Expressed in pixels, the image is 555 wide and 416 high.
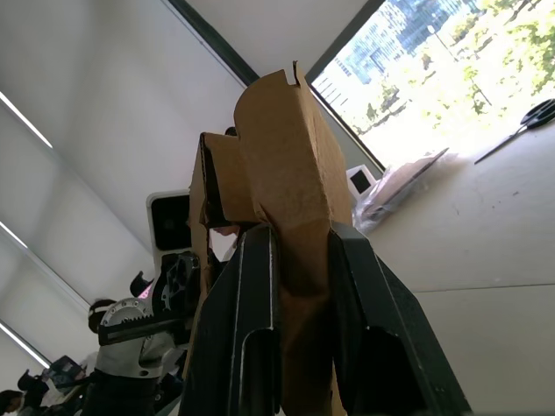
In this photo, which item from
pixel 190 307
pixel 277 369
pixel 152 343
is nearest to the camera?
pixel 277 369

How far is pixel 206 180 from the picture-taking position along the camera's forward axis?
0.14 metres

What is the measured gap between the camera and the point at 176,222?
0.803ft

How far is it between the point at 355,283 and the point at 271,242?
0.075 feet

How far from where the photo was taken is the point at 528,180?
0.38m

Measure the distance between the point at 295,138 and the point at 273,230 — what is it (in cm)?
2.7

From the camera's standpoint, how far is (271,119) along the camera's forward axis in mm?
99

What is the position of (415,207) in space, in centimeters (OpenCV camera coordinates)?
(22.2, -0.1, 55.7)

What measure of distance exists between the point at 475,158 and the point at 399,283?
551 mm

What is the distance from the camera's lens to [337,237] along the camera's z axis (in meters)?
0.08

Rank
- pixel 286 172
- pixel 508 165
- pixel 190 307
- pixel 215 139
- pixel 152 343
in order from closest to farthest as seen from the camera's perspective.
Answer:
pixel 286 172, pixel 215 139, pixel 190 307, pixel 152 343, pixel 508 165

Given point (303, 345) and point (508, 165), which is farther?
point (508, 165)

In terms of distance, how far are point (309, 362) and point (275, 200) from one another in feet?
0.13

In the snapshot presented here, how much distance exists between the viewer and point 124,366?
287mm

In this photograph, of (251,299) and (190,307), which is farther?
(190,307)

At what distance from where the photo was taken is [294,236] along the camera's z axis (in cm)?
8.7

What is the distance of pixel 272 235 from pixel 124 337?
156 mm

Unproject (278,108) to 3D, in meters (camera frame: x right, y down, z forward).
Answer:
(0.000, -0.029, 0.099)

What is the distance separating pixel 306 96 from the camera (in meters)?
0.11

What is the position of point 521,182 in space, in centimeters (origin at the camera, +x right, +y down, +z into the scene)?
(27.4, -2.8, 38.4)

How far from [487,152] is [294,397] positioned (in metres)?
0.56

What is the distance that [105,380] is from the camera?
11.42 inches

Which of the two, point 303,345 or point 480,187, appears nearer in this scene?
point 303,345
